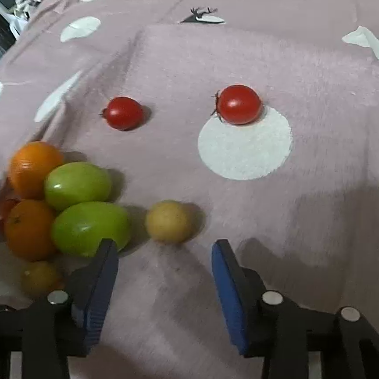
The physical width of the yellowish fruit at 170,221 comes out to 0.027 metres.
